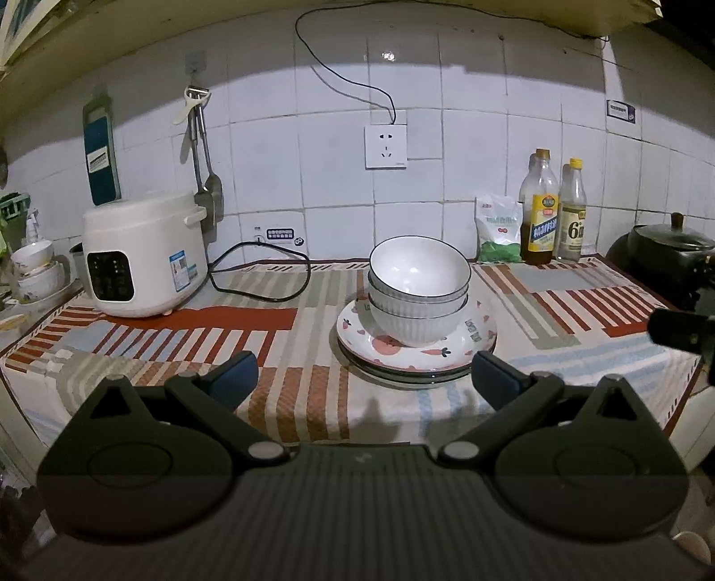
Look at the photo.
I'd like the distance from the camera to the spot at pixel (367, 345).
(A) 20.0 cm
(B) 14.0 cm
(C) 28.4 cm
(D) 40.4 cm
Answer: (D)
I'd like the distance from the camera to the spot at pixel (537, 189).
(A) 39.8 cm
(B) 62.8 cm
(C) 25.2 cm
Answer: (B)
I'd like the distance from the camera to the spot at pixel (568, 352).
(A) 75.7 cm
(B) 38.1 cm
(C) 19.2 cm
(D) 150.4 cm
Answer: (B)
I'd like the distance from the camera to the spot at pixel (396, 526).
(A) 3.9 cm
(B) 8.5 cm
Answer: (A)
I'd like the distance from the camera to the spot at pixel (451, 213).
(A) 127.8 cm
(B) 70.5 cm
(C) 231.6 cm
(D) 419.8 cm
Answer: (B)
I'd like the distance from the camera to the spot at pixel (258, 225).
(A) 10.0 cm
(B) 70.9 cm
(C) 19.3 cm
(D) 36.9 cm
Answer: (B)
